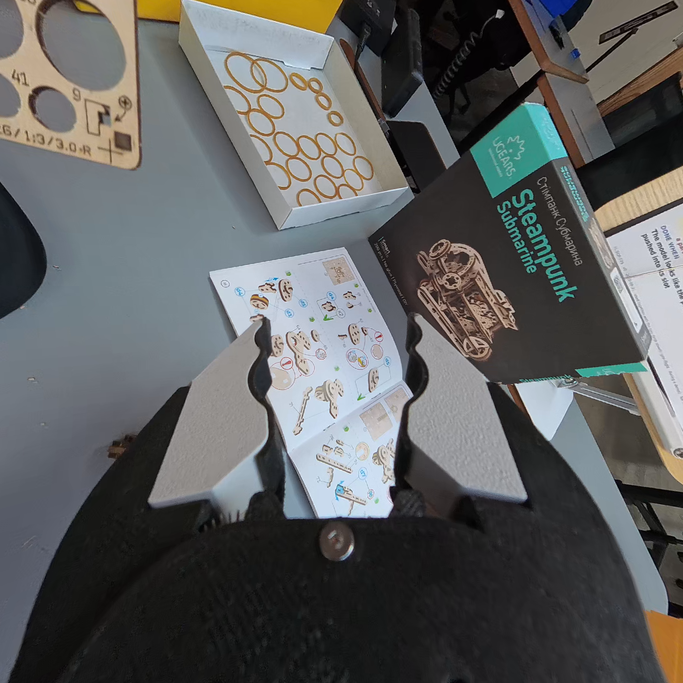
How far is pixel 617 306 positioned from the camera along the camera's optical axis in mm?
190

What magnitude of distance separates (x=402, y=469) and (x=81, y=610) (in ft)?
0.221

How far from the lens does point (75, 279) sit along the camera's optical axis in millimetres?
178

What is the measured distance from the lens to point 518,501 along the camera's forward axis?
6.0cm

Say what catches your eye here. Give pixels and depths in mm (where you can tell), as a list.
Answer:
- dark model box (517, 266): 223 mm
- open instruction booklet (318, 354): 245 mm
- white tray (368, 204)

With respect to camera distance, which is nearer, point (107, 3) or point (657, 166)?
point (107, 3)

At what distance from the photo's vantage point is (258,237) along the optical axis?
252mm

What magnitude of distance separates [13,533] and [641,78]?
2881 mm

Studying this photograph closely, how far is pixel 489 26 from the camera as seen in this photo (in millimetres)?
1200

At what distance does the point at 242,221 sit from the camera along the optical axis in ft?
0.813

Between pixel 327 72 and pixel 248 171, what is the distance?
20.2 centimetres

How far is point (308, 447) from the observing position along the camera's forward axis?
0.753 ft

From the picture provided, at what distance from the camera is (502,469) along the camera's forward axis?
6.6 centimetres

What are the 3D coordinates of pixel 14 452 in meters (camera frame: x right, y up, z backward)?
(-0.169, -0.057, -0.148)

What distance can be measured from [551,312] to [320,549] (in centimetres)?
24.4

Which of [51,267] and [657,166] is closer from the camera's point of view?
[51,267]

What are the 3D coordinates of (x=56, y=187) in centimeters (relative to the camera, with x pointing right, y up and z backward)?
(-18.2, 9.9, -18.3)

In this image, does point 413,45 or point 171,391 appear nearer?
point 171,391
